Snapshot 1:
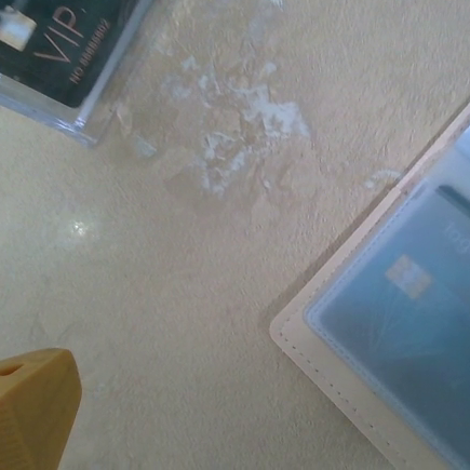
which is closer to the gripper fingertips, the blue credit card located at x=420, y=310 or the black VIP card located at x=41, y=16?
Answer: the blue credit card
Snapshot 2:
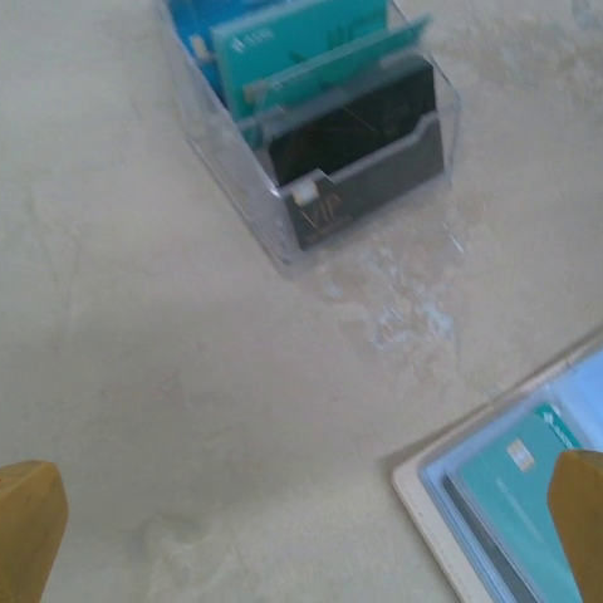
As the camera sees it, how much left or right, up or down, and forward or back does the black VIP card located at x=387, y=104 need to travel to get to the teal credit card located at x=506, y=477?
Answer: 0.045 m right, 0.160 m down and 0.017 m back
